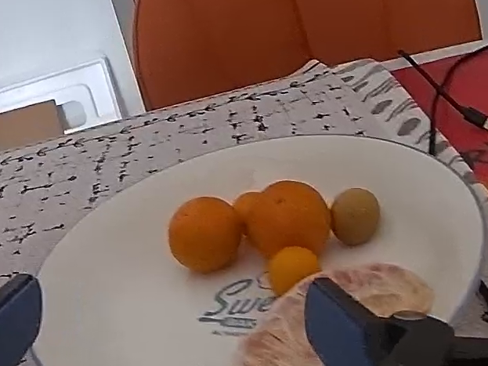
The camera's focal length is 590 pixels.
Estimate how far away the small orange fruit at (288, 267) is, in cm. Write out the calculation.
Actual span ≈ 2.3 cm
Endpoints: (268, 280), (312, 252)
Apparent span = √((312 − 268)² + (280 − 252)²) = 52 px
Distance = focal length × actual span ÷ apparent span = 590 × 2.3 ÷ 52 = 26.1 cm
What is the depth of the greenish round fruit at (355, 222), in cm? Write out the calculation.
Actual span ≈ 2.9 cm
Endpoints: (352, 187), (358, 246)
Apparent span = √((358 − 352)² + (246 − 187)²) = 59 px
Distance = focal length × actual span ÷ apparent span = 590 × 2.9 ÷ 59 = 29.0 cm
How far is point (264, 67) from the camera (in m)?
0.775
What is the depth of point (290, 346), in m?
0.210
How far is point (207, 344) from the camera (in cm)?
24.8
